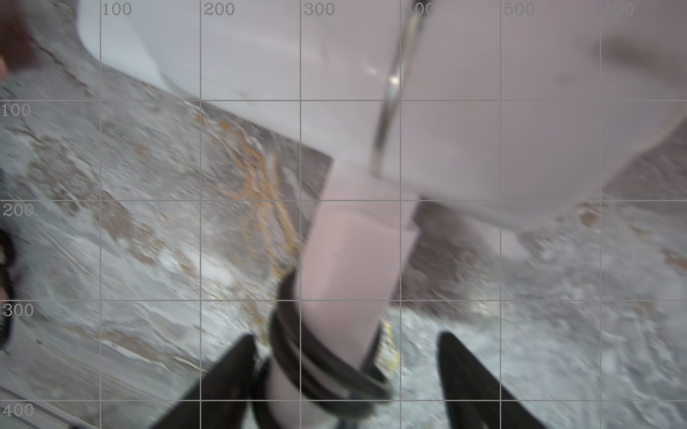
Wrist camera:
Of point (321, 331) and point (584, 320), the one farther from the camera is point (584, 320).
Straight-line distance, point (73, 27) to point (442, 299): 9.6 inches.
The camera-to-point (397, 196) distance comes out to 2.7 inches.
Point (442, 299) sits 4.5 inches from the camera.
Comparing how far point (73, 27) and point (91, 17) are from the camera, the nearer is point (91, 17).
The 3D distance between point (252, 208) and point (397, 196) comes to 3.6 inches.
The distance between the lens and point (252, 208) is 5.2 inches.
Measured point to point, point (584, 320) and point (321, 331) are 4.4 inches apart.
